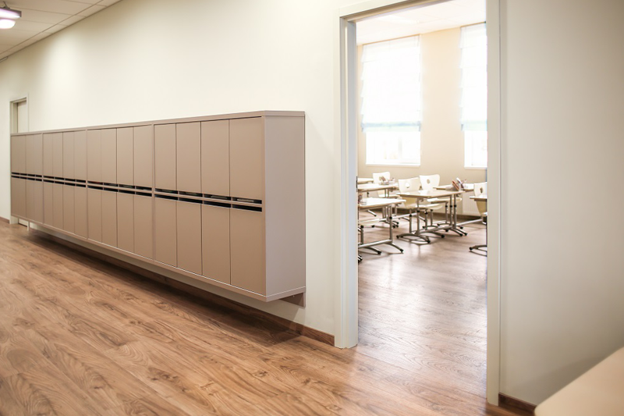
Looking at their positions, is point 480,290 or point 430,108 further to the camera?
point 430,108

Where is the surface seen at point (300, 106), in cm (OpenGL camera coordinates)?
(-8, 74, -377)

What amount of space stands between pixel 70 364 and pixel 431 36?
8.46 meters

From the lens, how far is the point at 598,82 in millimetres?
2332

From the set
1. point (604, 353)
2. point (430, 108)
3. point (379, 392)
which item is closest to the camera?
point (604, 353)

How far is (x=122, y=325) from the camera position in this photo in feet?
13.2

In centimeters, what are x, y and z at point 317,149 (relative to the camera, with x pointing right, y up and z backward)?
(4, 41, -367)

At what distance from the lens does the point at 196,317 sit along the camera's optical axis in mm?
4262

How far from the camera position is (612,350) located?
7.72 feet

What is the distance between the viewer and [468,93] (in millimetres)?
9195

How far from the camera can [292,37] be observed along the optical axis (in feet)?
12.5

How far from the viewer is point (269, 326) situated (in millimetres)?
4020

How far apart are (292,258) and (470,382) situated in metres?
1.43

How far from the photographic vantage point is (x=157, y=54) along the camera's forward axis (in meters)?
5.32

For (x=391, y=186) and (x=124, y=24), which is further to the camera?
(x=391, y=186)

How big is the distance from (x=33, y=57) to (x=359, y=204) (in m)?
5.99

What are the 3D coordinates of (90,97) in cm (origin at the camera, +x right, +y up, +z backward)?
(-290, 145, -680)

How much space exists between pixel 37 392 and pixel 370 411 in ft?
6.04

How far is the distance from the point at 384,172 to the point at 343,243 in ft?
19.7

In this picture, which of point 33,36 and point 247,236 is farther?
point 33,36

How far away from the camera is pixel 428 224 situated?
30.1 ft

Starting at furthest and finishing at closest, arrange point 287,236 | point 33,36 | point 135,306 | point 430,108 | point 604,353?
point 430,108, point 33,36, point 135,306, point 287,236, point 604,353

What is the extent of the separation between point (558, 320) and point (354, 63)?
202 centimetres
